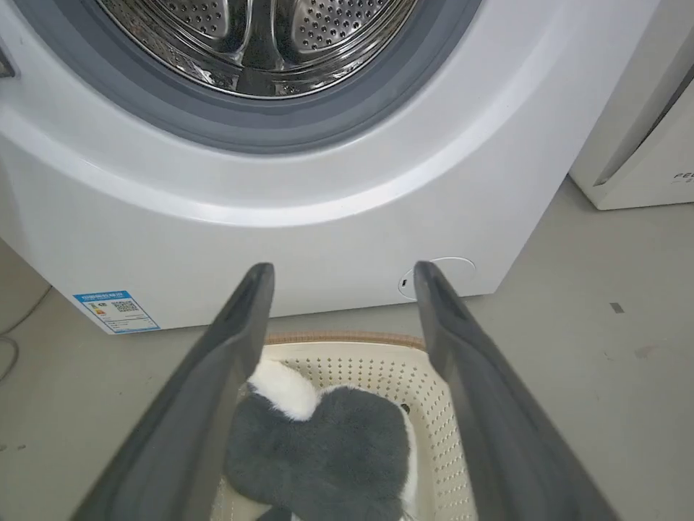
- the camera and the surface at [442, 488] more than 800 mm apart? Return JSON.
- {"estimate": false}
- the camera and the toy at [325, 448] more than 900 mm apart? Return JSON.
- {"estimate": false}
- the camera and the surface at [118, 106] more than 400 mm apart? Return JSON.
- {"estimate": false}
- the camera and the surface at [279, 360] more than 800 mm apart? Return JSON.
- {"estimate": false}
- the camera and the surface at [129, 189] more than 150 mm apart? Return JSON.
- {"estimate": true}
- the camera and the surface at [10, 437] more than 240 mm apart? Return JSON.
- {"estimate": true}
